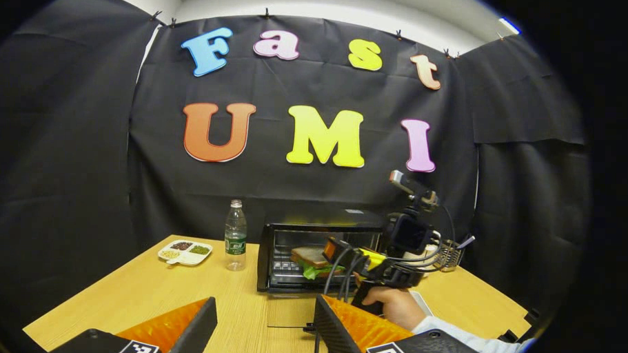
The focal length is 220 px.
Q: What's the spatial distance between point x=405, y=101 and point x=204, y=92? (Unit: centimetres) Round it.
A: My estimate is 94 centimetres.
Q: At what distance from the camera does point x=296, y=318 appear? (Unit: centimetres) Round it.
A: 35 centimetres.
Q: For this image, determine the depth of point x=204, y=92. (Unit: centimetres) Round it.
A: The camera is 83 centimetres from point x=204, y=92.
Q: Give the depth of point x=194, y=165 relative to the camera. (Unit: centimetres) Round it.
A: Estimated at 82 centimetres.
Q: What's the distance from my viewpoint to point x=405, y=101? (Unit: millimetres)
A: It's about 973 millimetres away.
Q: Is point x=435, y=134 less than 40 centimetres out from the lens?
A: no
